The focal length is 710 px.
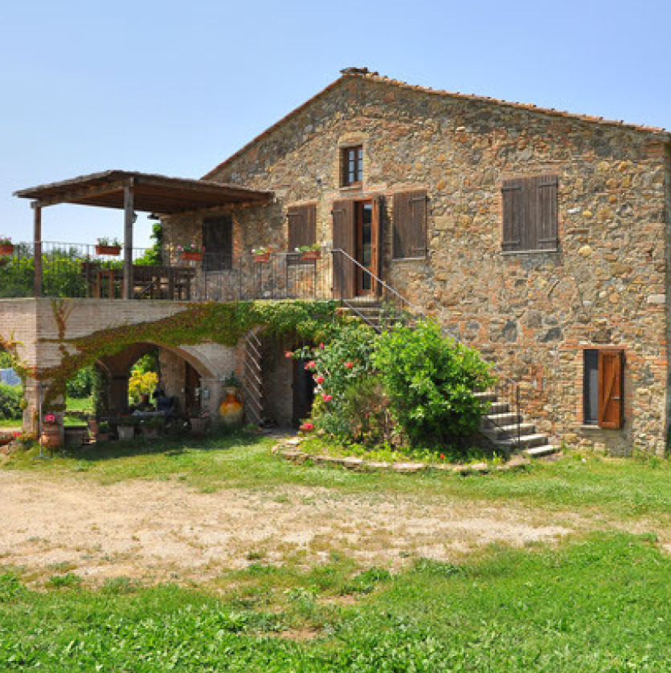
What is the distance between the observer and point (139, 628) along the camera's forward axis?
519cm

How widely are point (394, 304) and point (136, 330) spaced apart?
206 inches

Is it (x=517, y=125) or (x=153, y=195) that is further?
(x=153, y=195)

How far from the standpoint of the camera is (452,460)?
11361 mm

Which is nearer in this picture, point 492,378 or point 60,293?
point 492,378

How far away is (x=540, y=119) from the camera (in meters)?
12.8

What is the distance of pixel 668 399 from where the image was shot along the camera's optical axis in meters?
11.8

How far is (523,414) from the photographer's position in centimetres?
1322

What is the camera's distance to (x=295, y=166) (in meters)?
16.8

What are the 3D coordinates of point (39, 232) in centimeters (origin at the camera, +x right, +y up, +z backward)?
(-618, 218, -1497)

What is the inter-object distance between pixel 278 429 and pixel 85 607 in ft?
34.0

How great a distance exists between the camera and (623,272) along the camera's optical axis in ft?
39.7

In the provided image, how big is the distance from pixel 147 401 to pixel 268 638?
44.5 ft

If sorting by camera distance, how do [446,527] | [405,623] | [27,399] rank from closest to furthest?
[405,623]
[446,527]
[27,399]

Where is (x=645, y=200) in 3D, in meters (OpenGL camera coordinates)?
(5.19, 2.27, -11.80)

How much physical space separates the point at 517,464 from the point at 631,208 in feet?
15.6

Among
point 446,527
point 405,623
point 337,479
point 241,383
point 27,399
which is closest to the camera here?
point 405,623

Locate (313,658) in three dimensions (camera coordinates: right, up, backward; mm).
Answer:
(-141, -2097, -4732)

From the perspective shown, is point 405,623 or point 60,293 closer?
point 405,623

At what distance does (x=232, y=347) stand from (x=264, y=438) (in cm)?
221

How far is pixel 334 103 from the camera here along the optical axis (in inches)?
634

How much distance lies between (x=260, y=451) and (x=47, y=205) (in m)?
7.13

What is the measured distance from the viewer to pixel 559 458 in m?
12.2
